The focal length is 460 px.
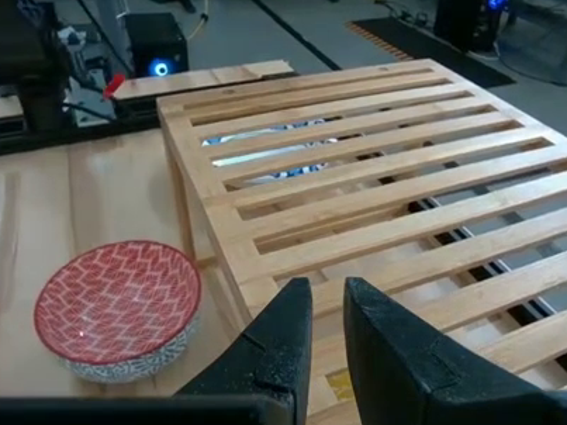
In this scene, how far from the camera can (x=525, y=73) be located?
10.408 ft

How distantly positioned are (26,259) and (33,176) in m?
0.154

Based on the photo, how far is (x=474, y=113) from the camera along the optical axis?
360 millimetres

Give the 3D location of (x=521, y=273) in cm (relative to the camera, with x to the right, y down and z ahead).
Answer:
(11.1, 2.9, 21.0)

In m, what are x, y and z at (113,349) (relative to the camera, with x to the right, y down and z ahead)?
(-0.123, 0.099, 0.330)

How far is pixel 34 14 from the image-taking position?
532 millimetres

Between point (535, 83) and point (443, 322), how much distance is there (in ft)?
11.201

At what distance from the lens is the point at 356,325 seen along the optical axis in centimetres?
8.7

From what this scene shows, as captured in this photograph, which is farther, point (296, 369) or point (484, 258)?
point (484, 258)

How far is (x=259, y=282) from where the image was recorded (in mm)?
204

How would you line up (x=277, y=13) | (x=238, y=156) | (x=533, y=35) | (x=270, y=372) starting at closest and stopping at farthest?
(x=270, y=372) → (x=238, y=156) → (x=533, y=35) → (x=277, y=13)

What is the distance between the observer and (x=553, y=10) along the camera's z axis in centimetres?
360.1

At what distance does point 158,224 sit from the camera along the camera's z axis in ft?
1.621

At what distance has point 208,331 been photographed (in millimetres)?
385

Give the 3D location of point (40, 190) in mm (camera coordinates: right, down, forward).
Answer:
(-285, -25, 541)

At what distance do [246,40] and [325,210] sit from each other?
3.675 meters

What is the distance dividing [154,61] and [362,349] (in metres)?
2.237

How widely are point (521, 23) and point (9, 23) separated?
173.23 inches

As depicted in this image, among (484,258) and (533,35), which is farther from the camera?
(533,35)

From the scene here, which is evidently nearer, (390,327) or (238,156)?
(390,327)

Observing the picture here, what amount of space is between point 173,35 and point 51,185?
177.7cm

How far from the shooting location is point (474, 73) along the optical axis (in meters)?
3.155

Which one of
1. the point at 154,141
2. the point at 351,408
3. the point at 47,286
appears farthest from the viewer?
the point at 154,141
